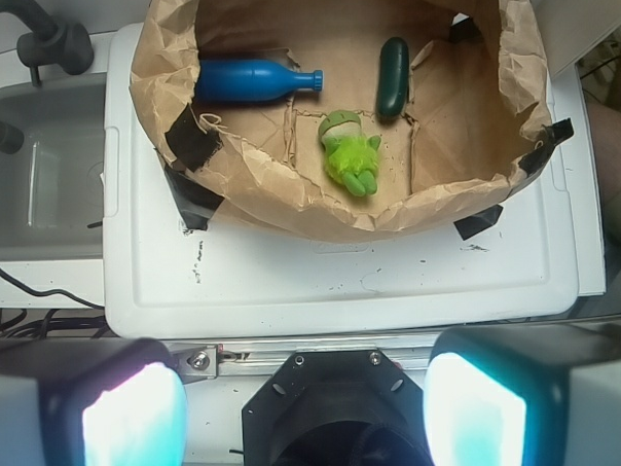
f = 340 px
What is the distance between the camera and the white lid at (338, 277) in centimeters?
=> roughly 28.9 cm
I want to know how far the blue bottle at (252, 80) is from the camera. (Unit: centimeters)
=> roughly 27.9 cm
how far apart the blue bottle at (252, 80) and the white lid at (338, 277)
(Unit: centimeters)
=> roughly 17.9 cm
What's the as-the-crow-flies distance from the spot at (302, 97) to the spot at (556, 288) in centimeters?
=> roughly 28.0 cm
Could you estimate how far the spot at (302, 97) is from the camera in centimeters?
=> roughly 30.6 cm
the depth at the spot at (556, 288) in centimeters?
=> roughly 29.1 cm
